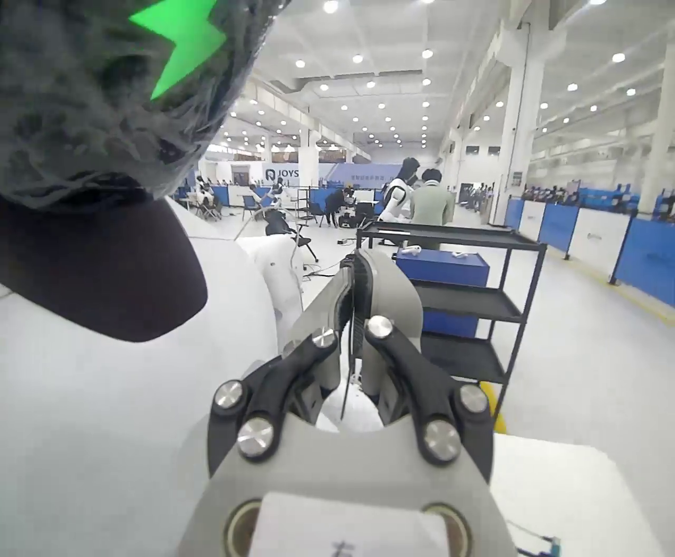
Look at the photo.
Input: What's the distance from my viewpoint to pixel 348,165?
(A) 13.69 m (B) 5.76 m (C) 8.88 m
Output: B
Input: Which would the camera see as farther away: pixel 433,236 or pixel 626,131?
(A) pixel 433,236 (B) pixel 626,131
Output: B
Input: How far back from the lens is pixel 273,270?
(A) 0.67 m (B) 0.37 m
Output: B
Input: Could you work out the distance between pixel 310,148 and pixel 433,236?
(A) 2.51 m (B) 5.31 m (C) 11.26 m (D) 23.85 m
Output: B
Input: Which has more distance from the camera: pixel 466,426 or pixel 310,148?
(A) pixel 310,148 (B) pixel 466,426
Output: A
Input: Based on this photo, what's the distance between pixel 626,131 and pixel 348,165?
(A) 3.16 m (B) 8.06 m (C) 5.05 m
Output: C
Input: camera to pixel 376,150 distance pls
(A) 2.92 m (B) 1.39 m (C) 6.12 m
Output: C
